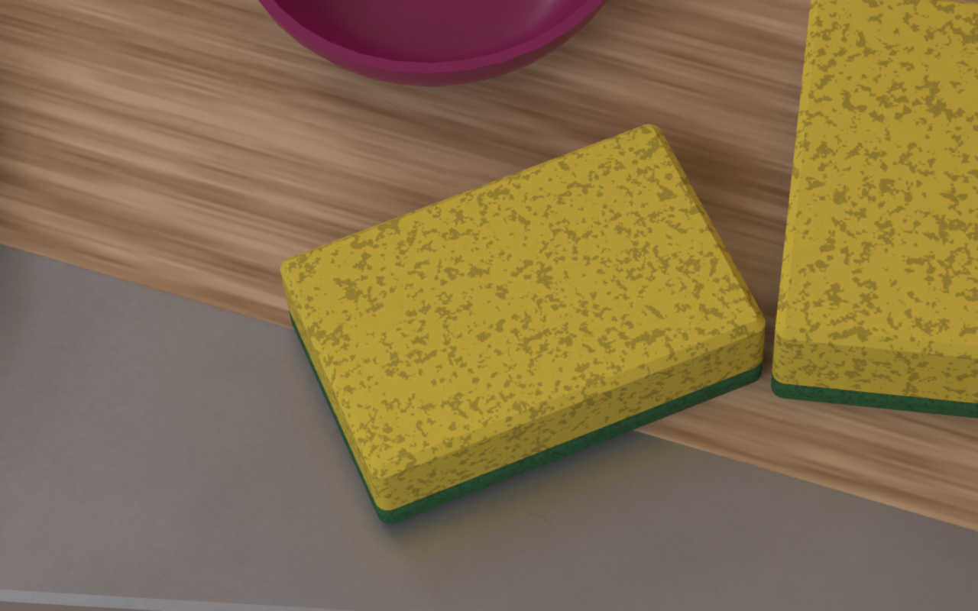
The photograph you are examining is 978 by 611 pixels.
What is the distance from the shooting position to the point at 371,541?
2.095 ft

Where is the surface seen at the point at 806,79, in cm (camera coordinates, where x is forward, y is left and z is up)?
(66.3, -7.5, 5.3)

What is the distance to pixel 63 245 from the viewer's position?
684 millimetres

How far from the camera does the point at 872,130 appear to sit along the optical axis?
2.144 feet

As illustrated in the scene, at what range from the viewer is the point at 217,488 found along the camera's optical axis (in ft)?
2.124

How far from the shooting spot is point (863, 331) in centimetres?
62.6

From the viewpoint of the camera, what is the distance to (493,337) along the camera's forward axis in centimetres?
63.4

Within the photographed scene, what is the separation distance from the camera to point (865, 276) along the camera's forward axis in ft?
2.077

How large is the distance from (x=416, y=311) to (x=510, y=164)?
0.216 feet

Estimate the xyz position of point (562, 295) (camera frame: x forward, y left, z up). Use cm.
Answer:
(63.9, -1.7, 0.2)

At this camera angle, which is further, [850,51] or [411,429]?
[850,51]

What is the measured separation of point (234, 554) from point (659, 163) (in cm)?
13.4

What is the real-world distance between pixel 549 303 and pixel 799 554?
0.262 ft

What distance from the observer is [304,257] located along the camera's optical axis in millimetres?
648

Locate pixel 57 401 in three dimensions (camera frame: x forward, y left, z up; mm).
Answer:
(661, 102, -23)

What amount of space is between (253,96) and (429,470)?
5.02 inches

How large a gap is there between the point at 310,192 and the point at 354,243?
43mm

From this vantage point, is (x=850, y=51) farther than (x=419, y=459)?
Yes

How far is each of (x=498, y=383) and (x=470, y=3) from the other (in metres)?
0.125

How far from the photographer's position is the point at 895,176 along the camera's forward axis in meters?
0.646
